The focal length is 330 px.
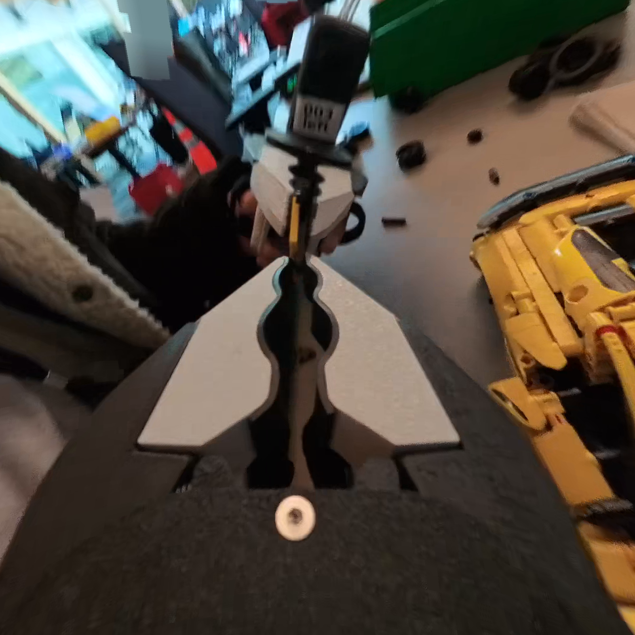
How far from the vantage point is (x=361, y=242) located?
32.4 centimetres

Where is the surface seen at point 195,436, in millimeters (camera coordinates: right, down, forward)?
(-25, 23, 66)

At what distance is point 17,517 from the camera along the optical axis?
22.6 centimetres

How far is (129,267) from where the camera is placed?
359 millimetres

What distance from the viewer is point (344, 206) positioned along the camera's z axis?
0.188 m

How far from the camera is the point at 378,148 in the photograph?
41.9 centimetres

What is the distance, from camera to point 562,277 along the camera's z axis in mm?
158

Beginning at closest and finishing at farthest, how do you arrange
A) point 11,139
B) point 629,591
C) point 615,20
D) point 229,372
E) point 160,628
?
1. point 160,628
2. point 229,372
3. point 629,591
4. point 615,20
5. point 11,139

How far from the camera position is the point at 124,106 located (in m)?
2.898

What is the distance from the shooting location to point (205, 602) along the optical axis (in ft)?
0.144

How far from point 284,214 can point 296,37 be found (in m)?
1.616

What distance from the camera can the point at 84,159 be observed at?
294.1cm

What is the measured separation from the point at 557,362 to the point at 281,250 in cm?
18.8

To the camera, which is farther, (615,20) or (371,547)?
(615,20)

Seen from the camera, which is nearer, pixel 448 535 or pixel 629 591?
pixel 448 535

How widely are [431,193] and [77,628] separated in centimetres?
35.3

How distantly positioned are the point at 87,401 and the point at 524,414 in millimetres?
305

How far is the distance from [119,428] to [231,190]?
295 mm

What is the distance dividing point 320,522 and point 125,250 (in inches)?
15.36

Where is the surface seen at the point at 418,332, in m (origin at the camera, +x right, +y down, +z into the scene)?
(0.028, 0.004, 0.093)

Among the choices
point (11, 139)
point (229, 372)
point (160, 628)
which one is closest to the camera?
point (160, 628)

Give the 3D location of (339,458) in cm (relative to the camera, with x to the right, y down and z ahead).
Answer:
(1.3, 8.7, 21.1)
